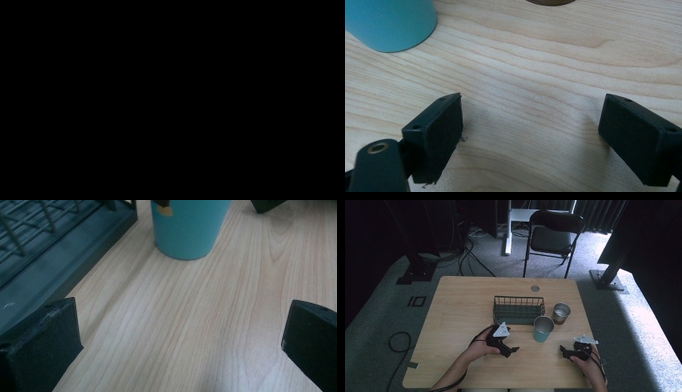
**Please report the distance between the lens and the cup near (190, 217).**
The camera is separated from the cup near (190, 217) by 0.162 meters.

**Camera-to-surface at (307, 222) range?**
The camera's distance to the surface at (307, 222) comes out to 0.246 meters.

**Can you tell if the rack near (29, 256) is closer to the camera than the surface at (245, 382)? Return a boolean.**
False

